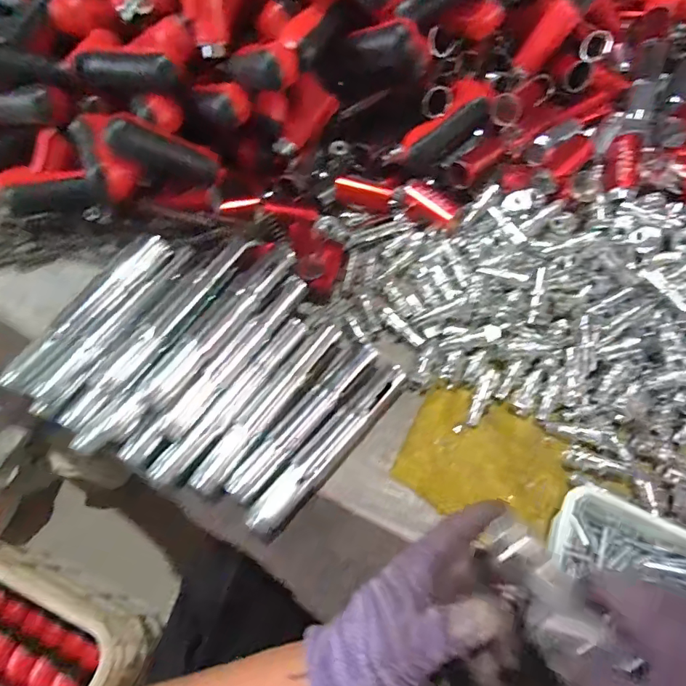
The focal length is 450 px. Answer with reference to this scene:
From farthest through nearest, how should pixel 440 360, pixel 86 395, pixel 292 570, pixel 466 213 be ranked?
pixel 466 213, pixel 440 360, pixel 86 395, pixel 292 570

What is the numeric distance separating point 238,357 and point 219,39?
1.037 ft

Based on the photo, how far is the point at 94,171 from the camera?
41.7cm

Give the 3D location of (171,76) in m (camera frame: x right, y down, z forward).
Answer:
(-0.168, -0.261, 0.441)

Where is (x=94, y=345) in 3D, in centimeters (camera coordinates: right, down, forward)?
(-20.9, 0.2, 37.9)

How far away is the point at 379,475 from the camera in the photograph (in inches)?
14.92

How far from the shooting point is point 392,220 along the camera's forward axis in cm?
50.2

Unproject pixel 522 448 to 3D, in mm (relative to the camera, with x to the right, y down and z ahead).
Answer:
(159, 93, 397)

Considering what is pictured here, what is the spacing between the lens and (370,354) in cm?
41.5

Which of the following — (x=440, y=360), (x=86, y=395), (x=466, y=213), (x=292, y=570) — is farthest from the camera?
(x=466, y=213)

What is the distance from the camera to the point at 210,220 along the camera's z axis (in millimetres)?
453

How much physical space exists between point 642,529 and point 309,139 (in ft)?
1.560

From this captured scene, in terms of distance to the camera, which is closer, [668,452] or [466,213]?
[668,452]

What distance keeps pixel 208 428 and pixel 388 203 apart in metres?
0.311

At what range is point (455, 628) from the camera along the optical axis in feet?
0.750

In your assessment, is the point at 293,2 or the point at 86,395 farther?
the point at 293,2

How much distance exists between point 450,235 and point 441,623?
35.1 centimetres

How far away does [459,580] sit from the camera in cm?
27.1

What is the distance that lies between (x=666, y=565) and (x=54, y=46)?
0.737 m

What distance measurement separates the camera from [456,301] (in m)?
0.436

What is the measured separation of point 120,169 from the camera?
0.427m

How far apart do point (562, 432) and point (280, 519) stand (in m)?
0.256

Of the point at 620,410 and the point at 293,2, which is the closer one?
the point at 620,410
